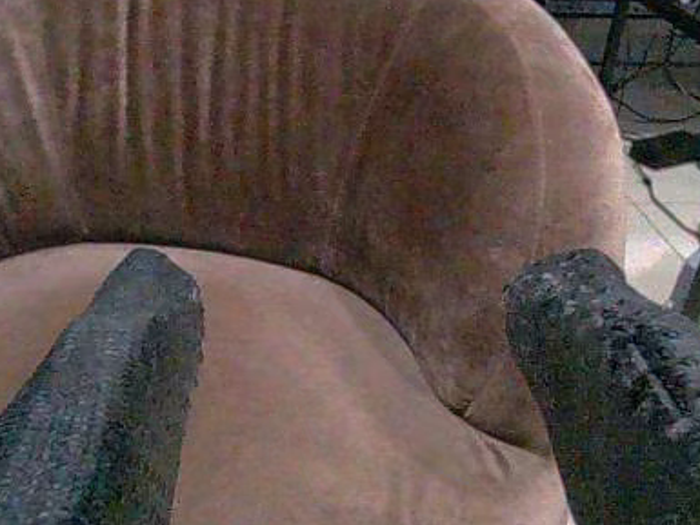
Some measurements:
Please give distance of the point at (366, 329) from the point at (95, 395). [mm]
718 mm.

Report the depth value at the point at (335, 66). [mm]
777 mm.

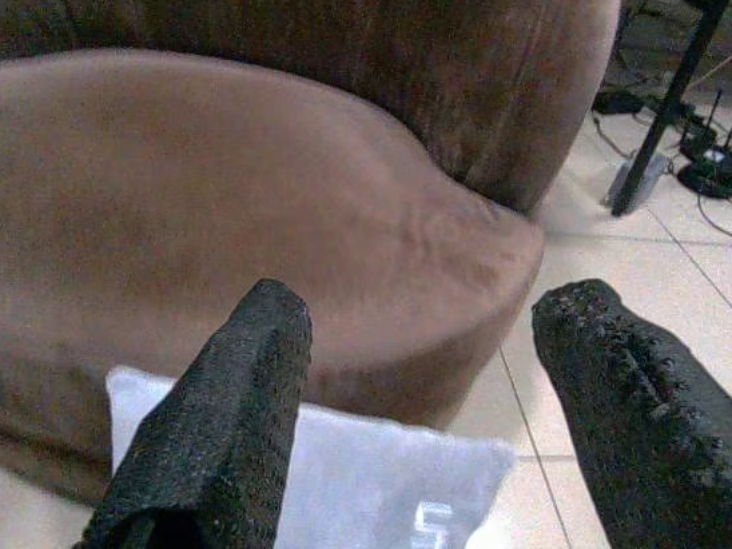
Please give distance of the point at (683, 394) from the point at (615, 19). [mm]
538 mm.

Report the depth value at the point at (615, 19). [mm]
497 mm.

